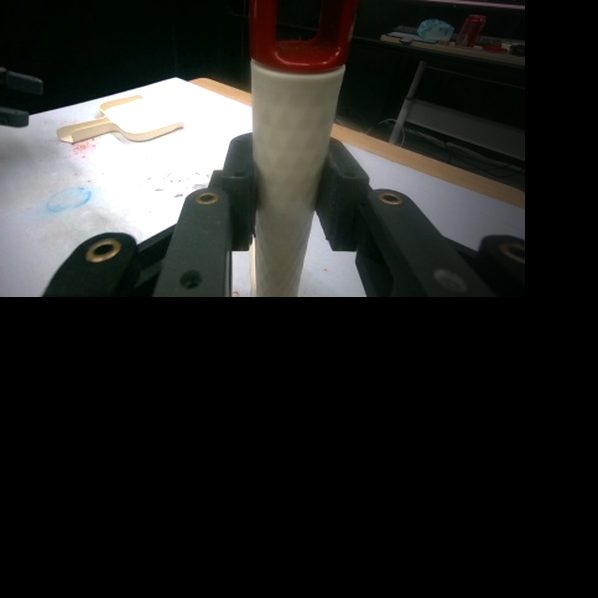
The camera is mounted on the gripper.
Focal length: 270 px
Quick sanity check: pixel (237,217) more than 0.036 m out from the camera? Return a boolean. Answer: True
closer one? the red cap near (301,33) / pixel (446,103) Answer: The red cap near (301,33).
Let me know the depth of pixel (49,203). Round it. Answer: ~0.34 m.
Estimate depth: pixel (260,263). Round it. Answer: ~0.12 m.
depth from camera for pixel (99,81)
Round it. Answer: ~1.21 m.
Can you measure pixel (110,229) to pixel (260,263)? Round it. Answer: ~0.26 m.
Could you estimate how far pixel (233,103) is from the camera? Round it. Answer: ~0.63 m.
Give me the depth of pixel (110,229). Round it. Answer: ~0.31 m.
